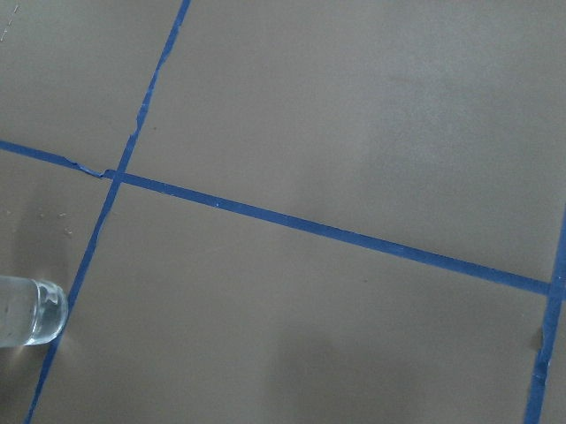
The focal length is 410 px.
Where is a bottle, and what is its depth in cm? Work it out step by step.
Position in the image: (34, 308)
Opposite edges: (34, 280), (34, 344)
Apparent size = 344 - 280 = 64 px
Actual size ≈ 5.6 cm
Distance = focal length × actual size / apparent size = 410 × 5.6 / 64 = 35.9 cm
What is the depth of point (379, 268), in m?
0.342
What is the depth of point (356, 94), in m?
0.380
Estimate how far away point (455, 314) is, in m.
0.322
